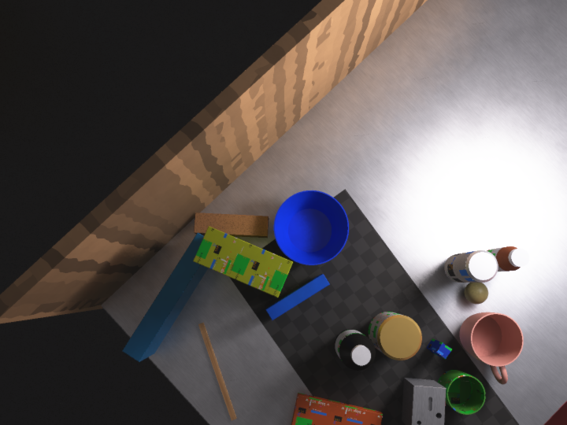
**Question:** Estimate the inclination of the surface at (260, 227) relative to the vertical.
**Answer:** 90 degrees

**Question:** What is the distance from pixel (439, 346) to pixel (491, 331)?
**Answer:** 131 mm

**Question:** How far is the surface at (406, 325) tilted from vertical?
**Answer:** 90 degrees

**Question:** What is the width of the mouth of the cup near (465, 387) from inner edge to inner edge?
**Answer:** 62 mm

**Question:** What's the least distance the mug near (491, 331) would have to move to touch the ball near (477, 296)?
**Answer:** 16 mm

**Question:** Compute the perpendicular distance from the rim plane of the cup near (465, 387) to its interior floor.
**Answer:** 65 mm

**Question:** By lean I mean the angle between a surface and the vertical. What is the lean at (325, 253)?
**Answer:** 22 degrees

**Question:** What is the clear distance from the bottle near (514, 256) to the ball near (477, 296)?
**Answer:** 29 mm

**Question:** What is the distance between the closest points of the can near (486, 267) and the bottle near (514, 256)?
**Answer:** 19 mm

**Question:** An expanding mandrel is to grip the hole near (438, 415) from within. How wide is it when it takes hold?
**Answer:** 10 mm

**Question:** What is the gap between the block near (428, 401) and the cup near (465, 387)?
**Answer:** 5 mm

